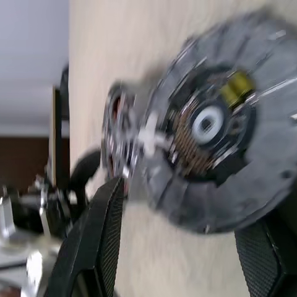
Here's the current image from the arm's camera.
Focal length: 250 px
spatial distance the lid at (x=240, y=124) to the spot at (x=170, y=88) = 37 mm
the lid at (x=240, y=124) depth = 83 mm
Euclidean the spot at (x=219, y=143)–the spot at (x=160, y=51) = 102 mm
